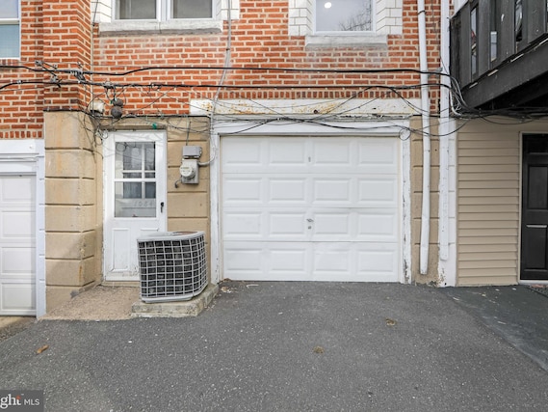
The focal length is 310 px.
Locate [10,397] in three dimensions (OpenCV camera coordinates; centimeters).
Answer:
(-201, 145, 242)

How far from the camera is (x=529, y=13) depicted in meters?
2.89

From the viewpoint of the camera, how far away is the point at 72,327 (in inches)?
133

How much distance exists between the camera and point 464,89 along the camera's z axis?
417cm

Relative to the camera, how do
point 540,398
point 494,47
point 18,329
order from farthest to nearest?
point 18,329 → point 494,47 → point 540,398

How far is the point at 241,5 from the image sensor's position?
4.57m

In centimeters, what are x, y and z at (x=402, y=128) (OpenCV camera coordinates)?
(188, -113, 443)

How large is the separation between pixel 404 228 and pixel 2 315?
6153mm

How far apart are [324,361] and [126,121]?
4.16m

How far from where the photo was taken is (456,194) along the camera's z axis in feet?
14.4

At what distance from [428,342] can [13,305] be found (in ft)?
18.6

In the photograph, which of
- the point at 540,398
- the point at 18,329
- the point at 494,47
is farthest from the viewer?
the point at 18,329

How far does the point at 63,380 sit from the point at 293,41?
475cm

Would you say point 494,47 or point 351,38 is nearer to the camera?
point 494,47

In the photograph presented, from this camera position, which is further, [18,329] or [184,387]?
[18,329]

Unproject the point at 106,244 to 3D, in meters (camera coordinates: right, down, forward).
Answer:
(-2.50, 0.58, 4.70)

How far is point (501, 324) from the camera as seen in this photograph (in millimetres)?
3276

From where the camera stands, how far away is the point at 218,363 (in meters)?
2.66

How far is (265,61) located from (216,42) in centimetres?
77

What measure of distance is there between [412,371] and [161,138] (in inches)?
168

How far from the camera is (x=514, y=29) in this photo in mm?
3115

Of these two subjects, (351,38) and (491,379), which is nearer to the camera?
(491,379)

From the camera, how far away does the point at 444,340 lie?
2957mm
